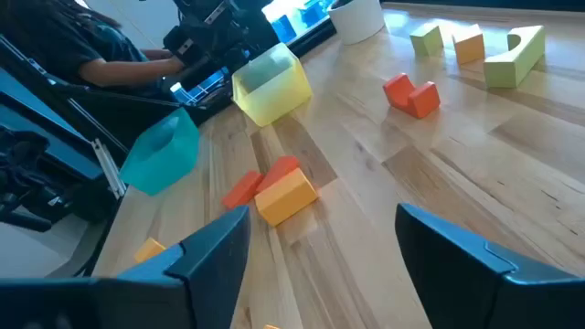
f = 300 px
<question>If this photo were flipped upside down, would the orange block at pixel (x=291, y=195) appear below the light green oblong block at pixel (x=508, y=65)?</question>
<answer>no</answer>
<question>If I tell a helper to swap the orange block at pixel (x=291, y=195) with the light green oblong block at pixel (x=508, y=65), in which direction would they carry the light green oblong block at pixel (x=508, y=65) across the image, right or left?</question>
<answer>left</answer>
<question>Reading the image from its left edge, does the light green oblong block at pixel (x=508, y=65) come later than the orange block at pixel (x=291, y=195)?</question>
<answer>yes</answer>
